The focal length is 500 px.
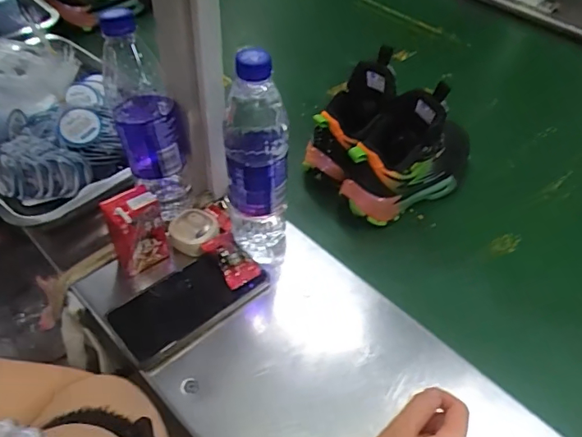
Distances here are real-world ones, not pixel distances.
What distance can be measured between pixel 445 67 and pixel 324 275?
0.584 meters

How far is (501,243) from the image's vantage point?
2.042 ft

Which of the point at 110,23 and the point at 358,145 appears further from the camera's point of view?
the point at 358,145

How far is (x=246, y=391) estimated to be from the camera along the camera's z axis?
1.791 feet

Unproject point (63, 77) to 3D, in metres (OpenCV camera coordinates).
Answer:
(-0.296, -0.184, 0.652)

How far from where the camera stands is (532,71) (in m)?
0.926

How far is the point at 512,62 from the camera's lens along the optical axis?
3.286 ft

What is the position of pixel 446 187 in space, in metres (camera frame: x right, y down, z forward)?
(0.206, -0.041, 0.663)

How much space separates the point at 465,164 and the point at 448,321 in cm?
22.9

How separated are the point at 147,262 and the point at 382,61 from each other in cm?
37.0

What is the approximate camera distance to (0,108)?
668 mm

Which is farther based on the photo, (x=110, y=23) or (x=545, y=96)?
(x=545, y=96)

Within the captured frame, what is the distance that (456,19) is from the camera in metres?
1.029

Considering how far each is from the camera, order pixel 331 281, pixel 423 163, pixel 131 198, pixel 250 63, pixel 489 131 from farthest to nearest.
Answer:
pixel 489 131, pixel 423 163, pixel 331 281, pixel 131 198, pixel 250 63

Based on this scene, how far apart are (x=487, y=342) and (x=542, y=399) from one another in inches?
3.15

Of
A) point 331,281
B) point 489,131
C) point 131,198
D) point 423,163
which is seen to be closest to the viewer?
point 131,198

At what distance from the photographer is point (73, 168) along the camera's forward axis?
57.0 centimetres

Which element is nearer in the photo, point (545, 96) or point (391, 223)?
point (391, 223)

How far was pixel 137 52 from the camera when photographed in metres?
0.477

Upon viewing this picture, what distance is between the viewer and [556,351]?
56.9 cm

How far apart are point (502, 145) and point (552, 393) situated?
37.5 cm

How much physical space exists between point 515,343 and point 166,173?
17.30 inches

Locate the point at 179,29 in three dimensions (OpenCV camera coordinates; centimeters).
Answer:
(-13.2, -22.3, 59.3)
